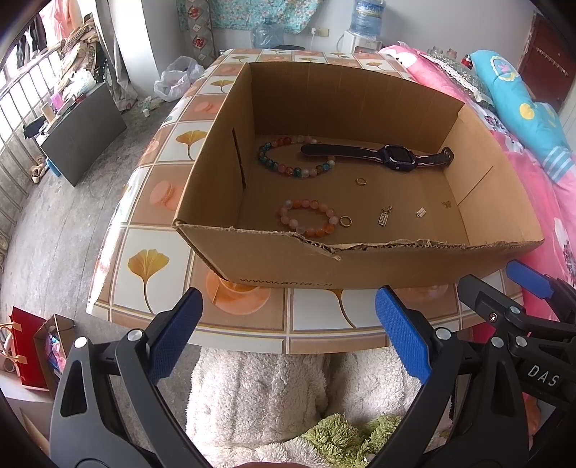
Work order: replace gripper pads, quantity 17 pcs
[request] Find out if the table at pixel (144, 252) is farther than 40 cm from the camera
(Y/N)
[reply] N
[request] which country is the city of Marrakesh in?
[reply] Marrakesh is in Morocco.
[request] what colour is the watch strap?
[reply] Black.
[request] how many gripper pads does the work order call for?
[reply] The work order calls for 17 pcs.
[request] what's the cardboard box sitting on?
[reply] It's on a table with a tile-patterned cover that has leaf designs on it.
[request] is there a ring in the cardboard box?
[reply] Yes, there are rings lying in the cardboard box.
